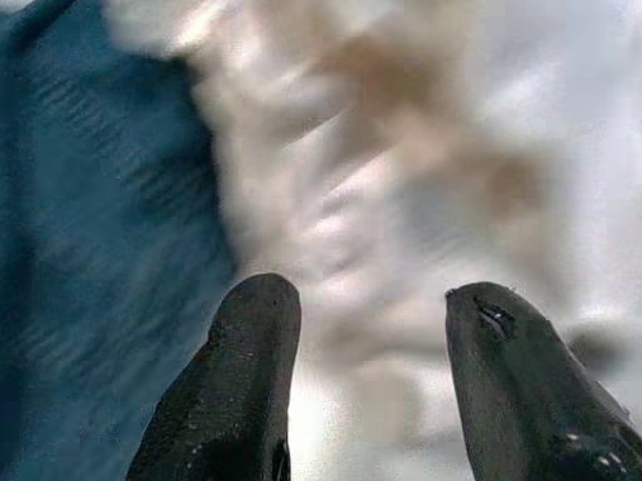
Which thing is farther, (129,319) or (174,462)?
(129,319)

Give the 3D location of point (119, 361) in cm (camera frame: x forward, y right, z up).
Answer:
(20.2, -8.0, -4.8)

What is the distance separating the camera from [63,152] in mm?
212

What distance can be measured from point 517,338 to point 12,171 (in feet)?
0.710

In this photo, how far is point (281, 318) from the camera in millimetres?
82

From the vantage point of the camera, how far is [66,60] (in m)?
0.223

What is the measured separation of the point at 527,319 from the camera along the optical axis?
0.077 m

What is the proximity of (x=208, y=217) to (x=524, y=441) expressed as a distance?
16.8 centimetres

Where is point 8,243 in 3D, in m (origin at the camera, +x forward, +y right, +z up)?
(0.212, -0.129, -0.001)

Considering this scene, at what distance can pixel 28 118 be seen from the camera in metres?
0.218

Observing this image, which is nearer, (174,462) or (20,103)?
(174,462)

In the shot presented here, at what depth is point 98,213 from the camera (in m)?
0.206

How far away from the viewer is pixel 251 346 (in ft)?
0.237

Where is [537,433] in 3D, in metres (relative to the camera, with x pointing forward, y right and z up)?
(0.060, 0.026, -0.023)

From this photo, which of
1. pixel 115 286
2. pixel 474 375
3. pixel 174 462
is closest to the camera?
pixel 174 462

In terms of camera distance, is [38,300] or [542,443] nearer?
[542,443]

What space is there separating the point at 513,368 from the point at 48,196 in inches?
7.93

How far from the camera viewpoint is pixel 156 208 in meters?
0.206

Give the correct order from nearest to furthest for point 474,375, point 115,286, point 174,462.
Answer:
point 174,462, point 474,375, point 115,286

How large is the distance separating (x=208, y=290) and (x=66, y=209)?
0.066 m

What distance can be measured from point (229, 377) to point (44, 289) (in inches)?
6.78

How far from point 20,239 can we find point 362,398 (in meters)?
0.153

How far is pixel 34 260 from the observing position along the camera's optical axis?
20.9cm
